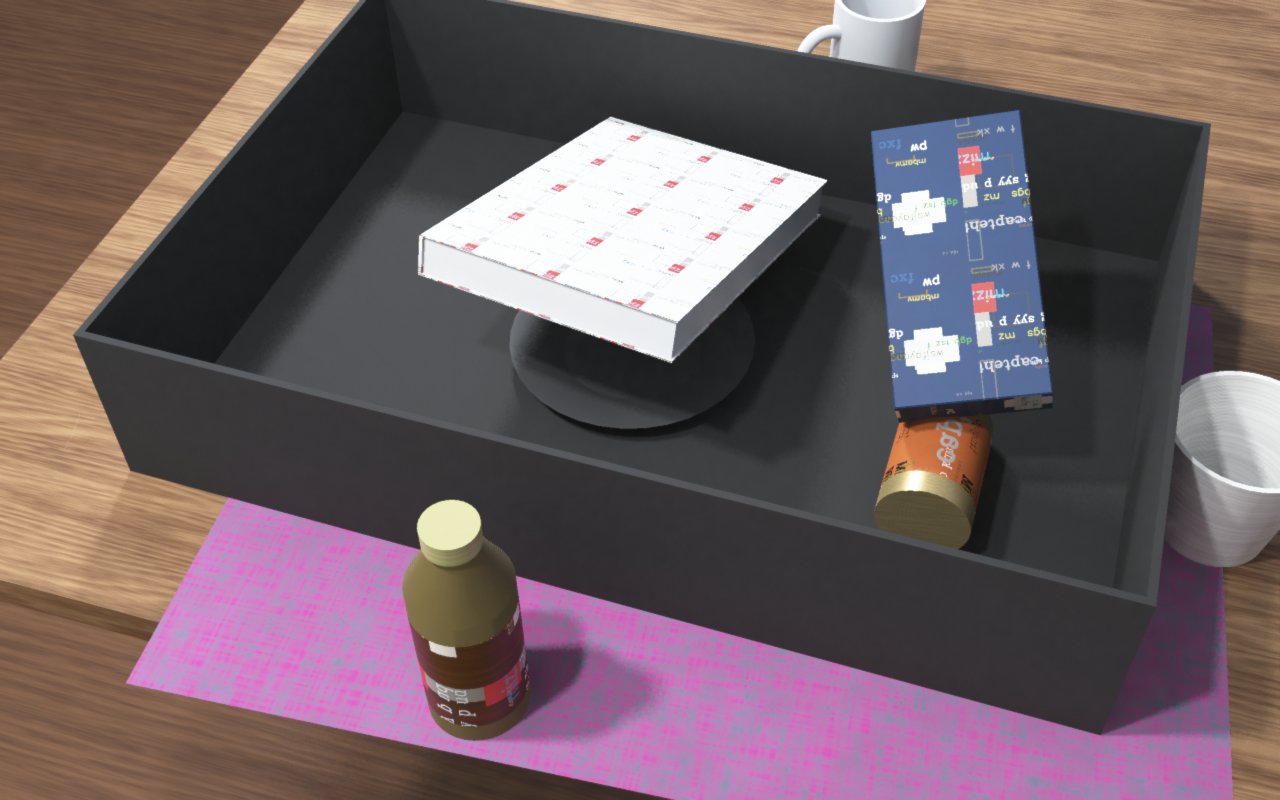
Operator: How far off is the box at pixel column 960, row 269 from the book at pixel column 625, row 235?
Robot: Estimated: 0.203 metres.
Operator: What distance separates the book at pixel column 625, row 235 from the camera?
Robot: That's 0.886 metres.
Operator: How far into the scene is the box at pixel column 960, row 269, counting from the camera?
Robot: 0.841 metres.
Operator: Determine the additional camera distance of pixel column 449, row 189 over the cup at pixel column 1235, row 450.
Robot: Around 0.226 metres deeper.
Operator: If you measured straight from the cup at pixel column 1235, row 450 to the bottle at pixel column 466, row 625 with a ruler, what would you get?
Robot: roughly 0.479 metres
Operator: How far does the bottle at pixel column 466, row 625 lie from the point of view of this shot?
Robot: Roughly 0.698 metres from the viewpoint.
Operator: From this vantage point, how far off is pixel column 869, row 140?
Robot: Depth: 1.032 metres.
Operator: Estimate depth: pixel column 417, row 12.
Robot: Its depth is about 1.083 metres.
